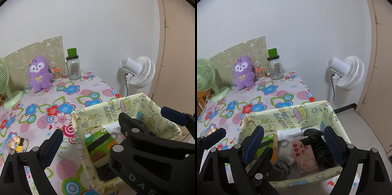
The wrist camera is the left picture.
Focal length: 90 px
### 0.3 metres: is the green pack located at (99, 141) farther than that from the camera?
no

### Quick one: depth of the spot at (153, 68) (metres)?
0.575

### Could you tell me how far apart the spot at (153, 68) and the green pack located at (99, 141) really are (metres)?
0.657

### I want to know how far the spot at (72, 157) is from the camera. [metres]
0.189

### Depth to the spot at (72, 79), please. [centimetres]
52.9

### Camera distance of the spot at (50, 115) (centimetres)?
30.8

